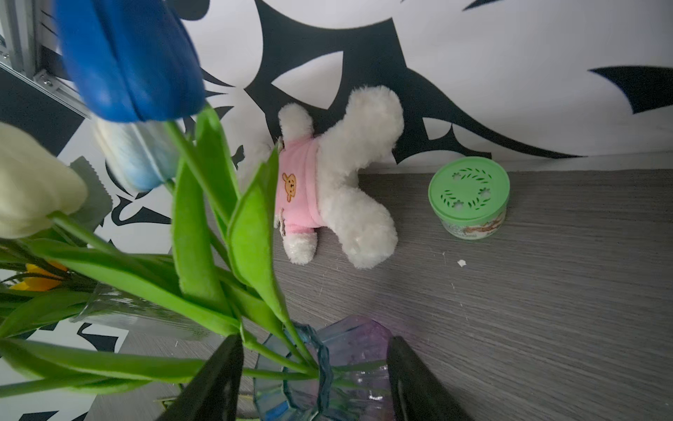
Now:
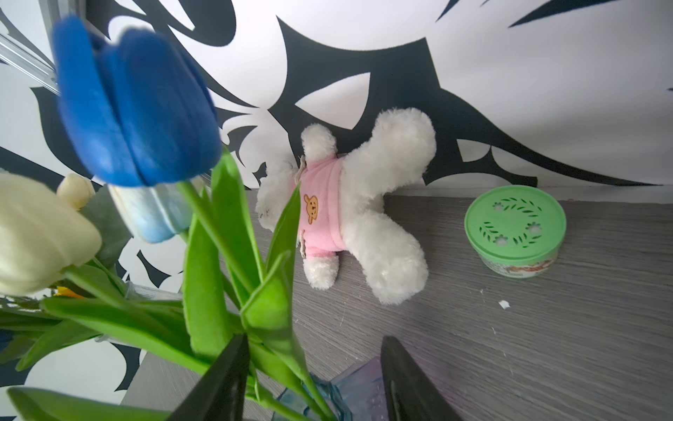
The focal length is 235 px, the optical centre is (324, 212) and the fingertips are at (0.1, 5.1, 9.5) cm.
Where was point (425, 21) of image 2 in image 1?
[391, 2]
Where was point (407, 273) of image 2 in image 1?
[378, 238]
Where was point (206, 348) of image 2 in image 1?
[193, 289]
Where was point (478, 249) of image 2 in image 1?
[440, 214]
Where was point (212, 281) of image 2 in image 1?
[198, 225]
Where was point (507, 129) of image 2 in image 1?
[465, 107]
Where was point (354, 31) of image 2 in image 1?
[327, 9]
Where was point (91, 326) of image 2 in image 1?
[82, 266]
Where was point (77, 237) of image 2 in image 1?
[65, 182]
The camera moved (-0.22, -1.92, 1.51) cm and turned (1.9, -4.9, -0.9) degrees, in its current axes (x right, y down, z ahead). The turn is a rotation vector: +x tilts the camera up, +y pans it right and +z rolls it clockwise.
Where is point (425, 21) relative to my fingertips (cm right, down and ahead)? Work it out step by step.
In image 1: (391, 2)
Lens distortion: small
With the camera's turn undone = (391, 2) rotated by (-1.9, 4.9, 0.9) degrees = (414, 11)
Parallax in x = 414 - 425 = -11 px
Pixels from centre = 414 - 324 = 90 px
Depth = (focal length × move right - pixels from centre × move ahead) / parallax = (235 × (-0.22) - 90 × 1.51) / (-11) = (-51.7 - 135.9) / (-11) = -187.6 / (-11) = 17.1 cm
Right of the camera ≈ 7.4 cm
Down from the camera ≈ -13.0 cm
Offset = (right, down, depth) - fingertips = (7.4, -13.0, 17.1) - (0.1, 5.1, 9.5) = (7.3, -18.1, 7.6) cm
Would closing now pinch that exact spot? no
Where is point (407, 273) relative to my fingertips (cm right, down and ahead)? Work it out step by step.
In image 1: (378, 238)
Lens distortion: small, but non-square pixels can throw off triangulation
Depth ≈ 22.0 cm
Right of the camera ≈ 7.9 cm
Down from the camera ≈ 5.4 cm
Offset = (right, down, depth) - fingertips = (7.9, 5.4, 22.0) - (0.1, 5.1, 9.5) = (7.8, 0.3, 12.5) cm
Would closing now pinch that exact spot? no
